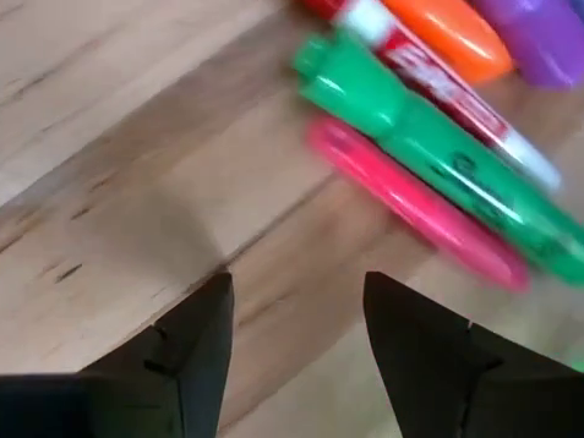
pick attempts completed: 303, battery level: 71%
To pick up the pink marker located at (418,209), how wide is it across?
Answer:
Measured across, the pink marker located at (418,209) comes to 1.1 centimeters.
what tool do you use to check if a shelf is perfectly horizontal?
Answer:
a spirit level
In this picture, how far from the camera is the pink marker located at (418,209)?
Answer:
The camera is separated from the pink marker located at (418,209) by 11.0 centimeters.
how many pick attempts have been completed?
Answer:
303 pick attempts
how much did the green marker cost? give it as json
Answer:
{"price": null, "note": "can't tell from the photo"}
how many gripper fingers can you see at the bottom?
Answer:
there are two gripper fingers.
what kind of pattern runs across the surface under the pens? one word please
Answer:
woodgrain
